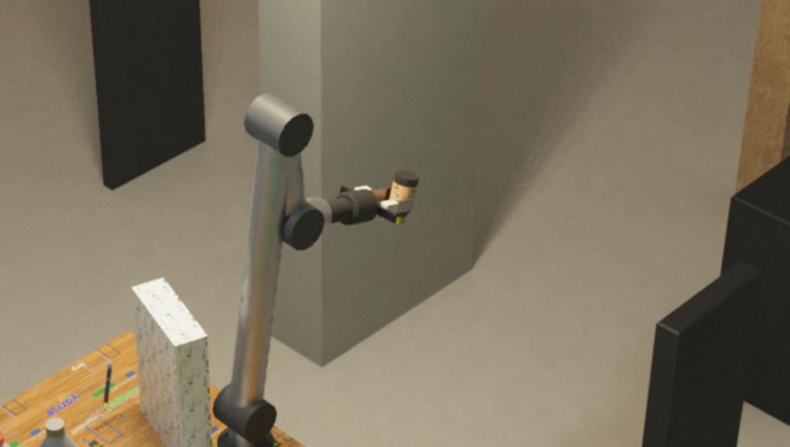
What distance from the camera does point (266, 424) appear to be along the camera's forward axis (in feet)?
11.790

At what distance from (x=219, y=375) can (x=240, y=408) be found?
4.373 ft

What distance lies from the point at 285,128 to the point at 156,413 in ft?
2.228

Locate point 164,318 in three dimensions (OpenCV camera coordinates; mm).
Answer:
(-397, 164, 3517)

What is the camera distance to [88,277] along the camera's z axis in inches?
204.40

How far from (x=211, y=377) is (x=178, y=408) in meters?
1.343

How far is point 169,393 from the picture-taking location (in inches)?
140.34

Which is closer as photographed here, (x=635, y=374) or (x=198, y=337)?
(x=198, y=337)

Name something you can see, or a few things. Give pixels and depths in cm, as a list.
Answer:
- box (171, 367): 350.8 cm

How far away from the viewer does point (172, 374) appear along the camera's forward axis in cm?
351.5

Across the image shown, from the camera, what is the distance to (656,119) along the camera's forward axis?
584.9 cm

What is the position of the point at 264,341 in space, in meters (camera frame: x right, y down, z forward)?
(-0.225, 0.202, 3.504)

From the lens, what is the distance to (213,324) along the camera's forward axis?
5046mm

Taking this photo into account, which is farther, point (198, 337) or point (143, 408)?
point (143, 408)

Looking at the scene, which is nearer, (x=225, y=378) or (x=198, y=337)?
(x=198, y=337)

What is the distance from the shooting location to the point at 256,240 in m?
3.406

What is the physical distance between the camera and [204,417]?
3582 millimetres

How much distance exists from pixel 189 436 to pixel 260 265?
0.369 metres
